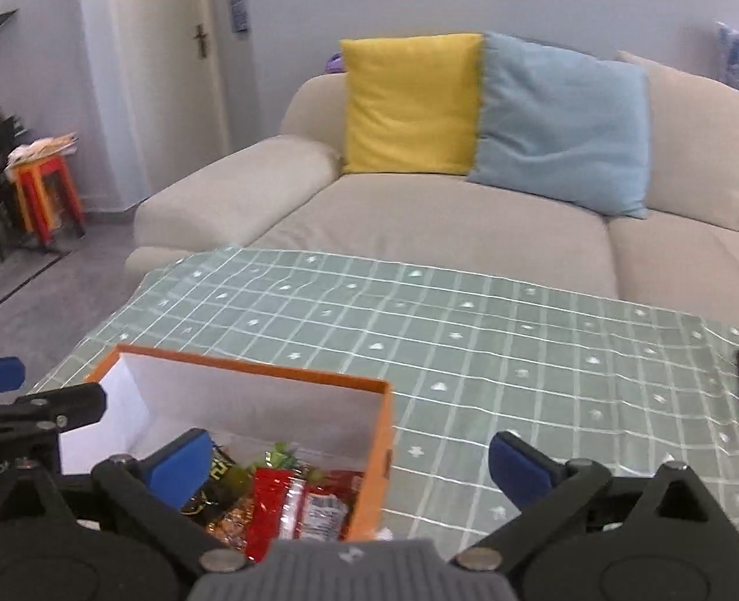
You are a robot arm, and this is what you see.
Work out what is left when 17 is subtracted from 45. 28 is left
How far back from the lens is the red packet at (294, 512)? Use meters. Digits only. 0.306
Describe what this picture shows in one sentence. A gripper with blue pads is open in front of a table with a green checked cloth and an open box of packets, with a beige sofa and cushions behind it.
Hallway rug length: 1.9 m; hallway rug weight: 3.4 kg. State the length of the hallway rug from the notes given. The hallway rug is 1.9 m long.
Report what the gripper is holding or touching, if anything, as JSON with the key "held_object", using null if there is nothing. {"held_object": null}
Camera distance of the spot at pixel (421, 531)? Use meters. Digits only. 0.336
